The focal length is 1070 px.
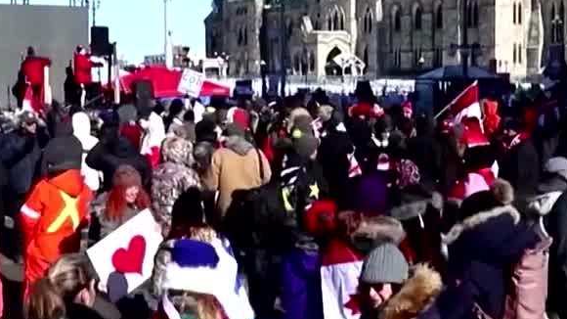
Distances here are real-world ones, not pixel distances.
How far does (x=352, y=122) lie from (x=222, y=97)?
9271 mm

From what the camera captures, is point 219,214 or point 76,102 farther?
point 76,102

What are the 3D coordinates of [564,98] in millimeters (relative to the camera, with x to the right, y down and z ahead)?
(6154, -1336, 23223)

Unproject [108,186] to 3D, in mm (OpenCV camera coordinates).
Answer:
(-1994, 307, 12161)

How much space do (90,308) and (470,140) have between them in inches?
374

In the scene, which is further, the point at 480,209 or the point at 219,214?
the point at 219,214

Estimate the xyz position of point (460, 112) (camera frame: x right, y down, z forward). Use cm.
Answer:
(259, -69, 1554)

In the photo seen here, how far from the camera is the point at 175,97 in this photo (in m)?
22.0

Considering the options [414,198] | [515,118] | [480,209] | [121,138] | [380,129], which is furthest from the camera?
[515,118]

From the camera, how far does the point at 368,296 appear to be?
4854 mm

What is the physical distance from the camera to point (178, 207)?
6.38m

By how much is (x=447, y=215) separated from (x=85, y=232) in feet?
18.2

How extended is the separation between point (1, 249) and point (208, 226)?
263 inches

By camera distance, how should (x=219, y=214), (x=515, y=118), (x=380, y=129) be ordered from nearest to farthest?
(x=219, y=214), (x=380, y=129), (x=515, y=118)

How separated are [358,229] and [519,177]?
20.9 feet

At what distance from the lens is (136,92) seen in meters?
18.3

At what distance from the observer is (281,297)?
6.77 metres

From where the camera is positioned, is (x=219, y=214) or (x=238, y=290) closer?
(x=238, y=290)

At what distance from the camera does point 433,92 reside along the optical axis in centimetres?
3329

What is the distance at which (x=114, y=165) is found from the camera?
11089mm

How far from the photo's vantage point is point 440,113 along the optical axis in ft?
53.2

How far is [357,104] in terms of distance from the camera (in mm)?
16839

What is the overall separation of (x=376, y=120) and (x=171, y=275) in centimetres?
998
